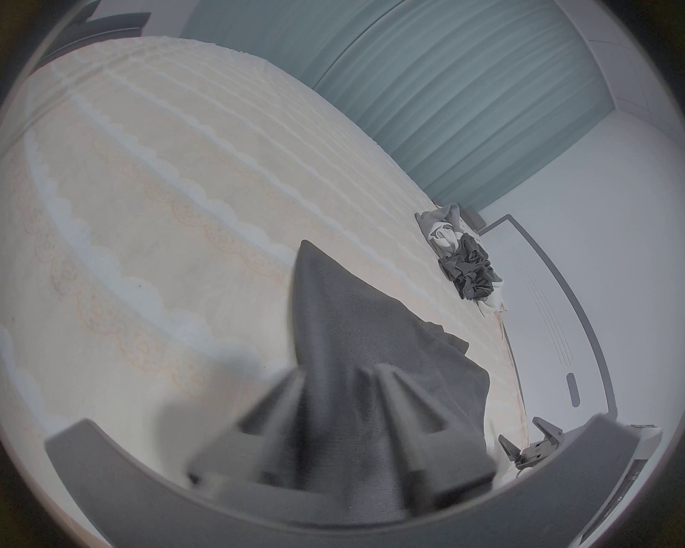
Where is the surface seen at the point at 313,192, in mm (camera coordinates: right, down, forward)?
(-32, -91, 198)

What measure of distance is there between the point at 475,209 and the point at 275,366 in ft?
6.486

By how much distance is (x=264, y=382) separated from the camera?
0.269ft

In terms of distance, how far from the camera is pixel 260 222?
5.12 inches

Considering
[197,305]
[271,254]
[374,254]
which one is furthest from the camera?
[374,254]

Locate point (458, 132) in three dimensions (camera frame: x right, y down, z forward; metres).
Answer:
(0.888, -1.068, 1.033)

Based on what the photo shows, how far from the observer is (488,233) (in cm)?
118.2

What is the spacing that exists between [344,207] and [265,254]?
142 mm

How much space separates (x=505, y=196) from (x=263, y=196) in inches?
78.15

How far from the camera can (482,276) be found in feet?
1.641

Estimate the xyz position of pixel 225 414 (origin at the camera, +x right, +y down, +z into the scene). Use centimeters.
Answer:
(-5.2, 6.3, 6.2)

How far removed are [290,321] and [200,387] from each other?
0.196ft

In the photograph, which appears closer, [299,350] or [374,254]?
[299,350]

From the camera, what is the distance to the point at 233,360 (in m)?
0.078

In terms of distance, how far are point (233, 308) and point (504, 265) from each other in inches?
55.78

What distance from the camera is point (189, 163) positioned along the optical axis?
0.107 m

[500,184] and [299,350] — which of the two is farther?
[500,184]

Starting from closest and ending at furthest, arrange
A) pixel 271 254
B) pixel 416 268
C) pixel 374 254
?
pixel 271 254
pixel 374 254
pixel 416 268

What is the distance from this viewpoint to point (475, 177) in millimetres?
1255

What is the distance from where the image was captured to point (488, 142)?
39.48 inches

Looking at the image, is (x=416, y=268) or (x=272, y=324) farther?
(x=416, y=268)

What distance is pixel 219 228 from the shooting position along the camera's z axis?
10.5cm

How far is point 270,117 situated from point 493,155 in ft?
5.657
